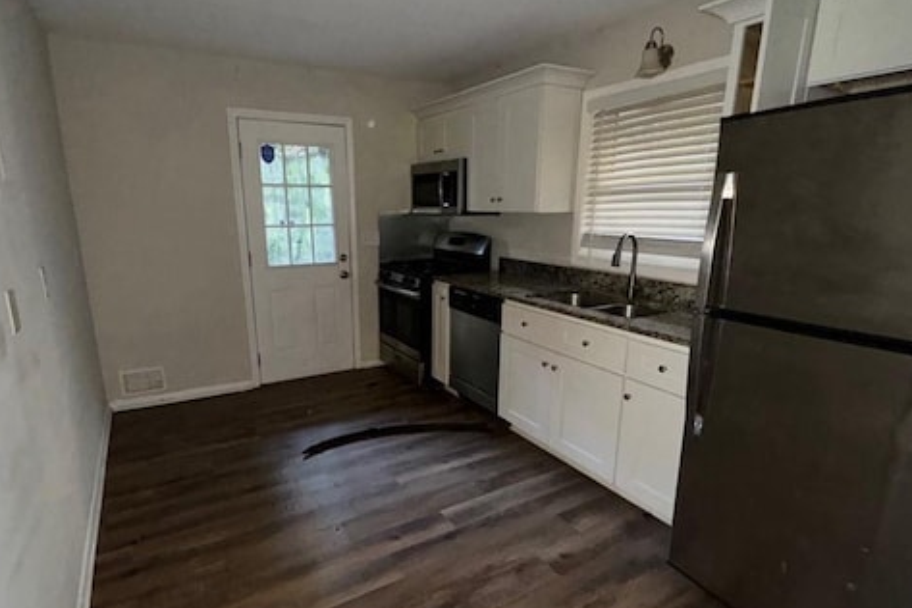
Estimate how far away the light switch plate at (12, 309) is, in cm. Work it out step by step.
Endpoints: (8, 288), (16, 334)
Physical span ≈ 13.6 cm
Span in pixels = √((16 − 8)² + (334 − 288)²) = 47 px
Focal length ≈ 510 px
Distance = focal length × physical span ÷ span in pixels = 510 × 13.6 ÷ 47 = 147.6 cm
